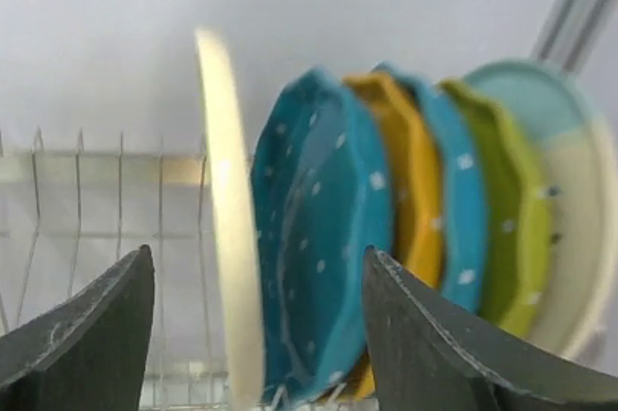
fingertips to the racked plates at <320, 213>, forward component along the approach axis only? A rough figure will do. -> 5 inches
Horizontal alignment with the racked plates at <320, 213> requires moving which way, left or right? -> right
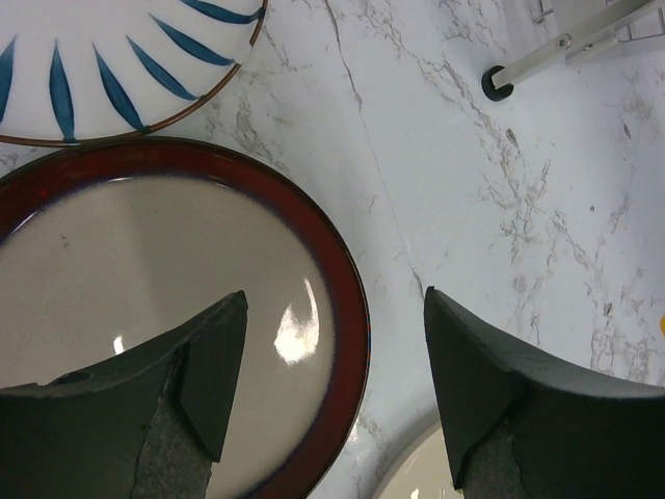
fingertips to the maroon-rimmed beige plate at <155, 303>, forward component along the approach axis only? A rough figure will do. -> 1 inch
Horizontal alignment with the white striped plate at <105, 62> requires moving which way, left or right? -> left
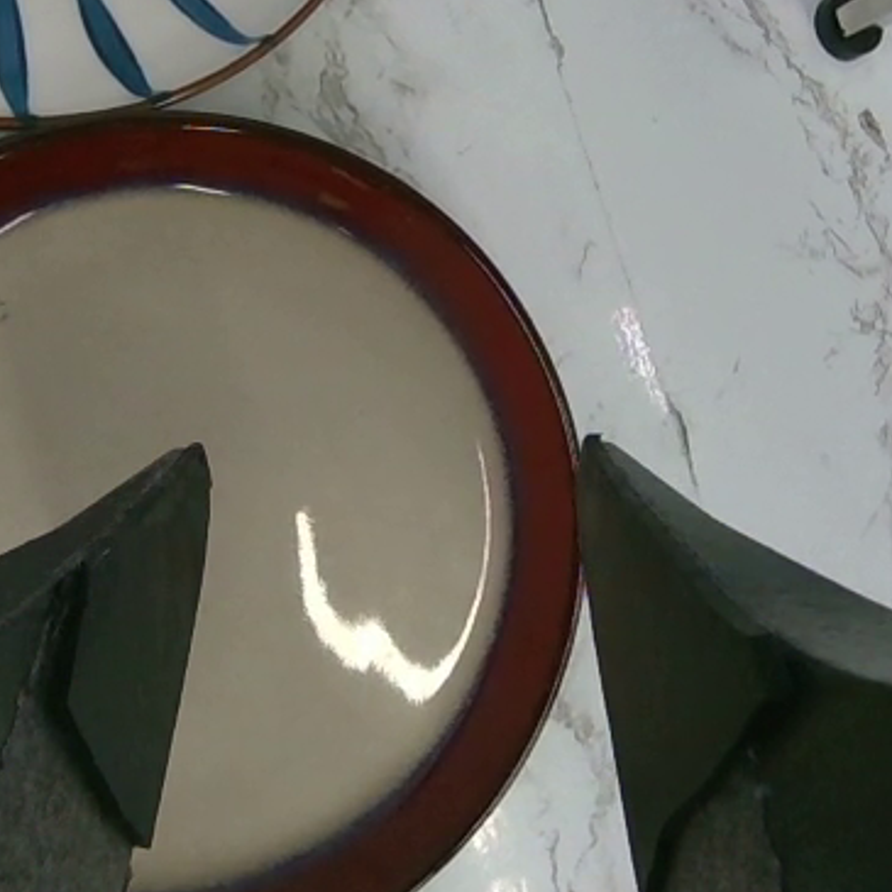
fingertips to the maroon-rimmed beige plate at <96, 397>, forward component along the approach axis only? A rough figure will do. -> 2 inches
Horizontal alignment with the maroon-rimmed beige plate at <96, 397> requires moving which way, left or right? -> left
